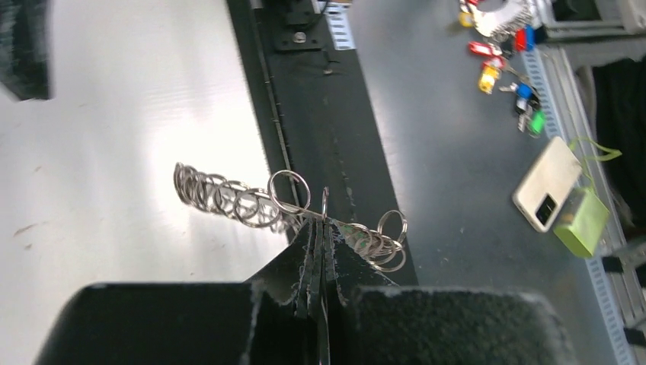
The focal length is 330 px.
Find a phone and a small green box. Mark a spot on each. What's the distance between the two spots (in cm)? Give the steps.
Phone: pixel (545, 194), depth ≈ 52.6 cm
Small green box: pixel (583, 224), depth ≈ 52.4 cm
Gap in the image plane ≈ 7.8 cm
Depth gap = 52.6 − 52.4 = 0.2 cm
Total distance = √(gap in the image plane² + depth gap²) = √(7.8² + 0.2²) = 7.8 cm
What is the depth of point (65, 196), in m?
0.31
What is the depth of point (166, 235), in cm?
33.5
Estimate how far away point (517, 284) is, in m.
0.49
